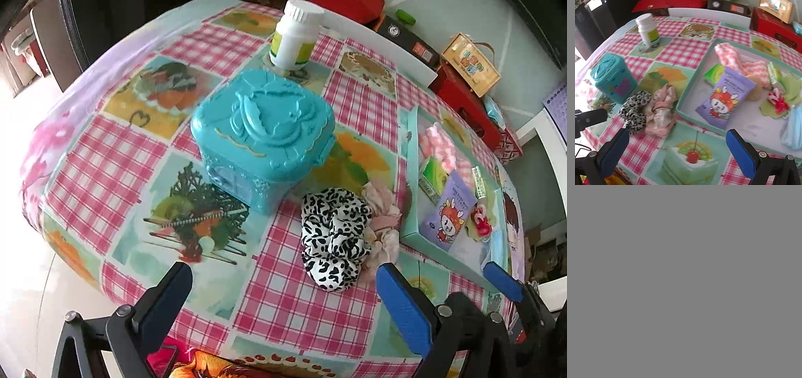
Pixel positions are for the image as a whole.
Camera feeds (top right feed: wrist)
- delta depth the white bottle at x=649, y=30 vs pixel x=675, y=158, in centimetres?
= 13.0
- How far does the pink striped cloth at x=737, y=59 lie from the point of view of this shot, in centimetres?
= 21.7
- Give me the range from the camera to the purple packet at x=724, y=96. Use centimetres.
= 18.7
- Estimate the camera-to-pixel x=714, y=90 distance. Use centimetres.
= 19.6
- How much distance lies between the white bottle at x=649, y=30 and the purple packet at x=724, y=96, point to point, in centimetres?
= 28.1
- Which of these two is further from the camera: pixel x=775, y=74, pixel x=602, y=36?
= pixel x=602, y=36
